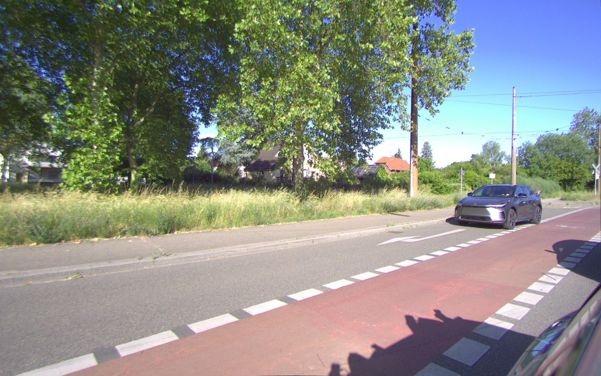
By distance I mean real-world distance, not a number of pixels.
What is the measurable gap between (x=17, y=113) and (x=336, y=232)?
87.3 feet

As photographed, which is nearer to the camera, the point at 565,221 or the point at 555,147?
the point at 565,221

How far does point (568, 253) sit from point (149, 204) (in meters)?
10.4

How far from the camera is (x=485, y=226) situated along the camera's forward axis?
36.9 feet

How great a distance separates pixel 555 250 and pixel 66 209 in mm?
11894

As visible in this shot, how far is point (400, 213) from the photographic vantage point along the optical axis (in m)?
14.4

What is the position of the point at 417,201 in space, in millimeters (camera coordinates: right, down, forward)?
(6442, 898, 16509)

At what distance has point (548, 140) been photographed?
52.2 metres

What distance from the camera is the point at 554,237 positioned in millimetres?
8928

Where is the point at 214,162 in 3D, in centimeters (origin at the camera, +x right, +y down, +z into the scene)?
(-1423, -369, 5388)

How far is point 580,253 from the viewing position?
6903 millimetres

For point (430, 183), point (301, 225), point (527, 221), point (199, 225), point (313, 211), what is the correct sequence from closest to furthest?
point (199, 225)
point (301, 225)
point (313, 211)
point (527, 221)
point (430, 183)

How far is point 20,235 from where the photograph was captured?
680 centimetres

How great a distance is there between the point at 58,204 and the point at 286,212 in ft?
21.9

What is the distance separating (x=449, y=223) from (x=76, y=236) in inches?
487

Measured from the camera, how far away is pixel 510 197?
11.2 m

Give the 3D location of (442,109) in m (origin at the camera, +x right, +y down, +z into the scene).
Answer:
(7.60, -3.75, 16.16)

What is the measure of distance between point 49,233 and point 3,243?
769mm

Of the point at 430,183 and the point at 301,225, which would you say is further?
the point at 430,183

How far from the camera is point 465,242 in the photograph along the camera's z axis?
320 inches

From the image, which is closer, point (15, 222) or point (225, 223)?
point (15, 222)

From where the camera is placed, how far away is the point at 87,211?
8.60 metres

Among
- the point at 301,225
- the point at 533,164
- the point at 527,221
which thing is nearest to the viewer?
the point at 301,225
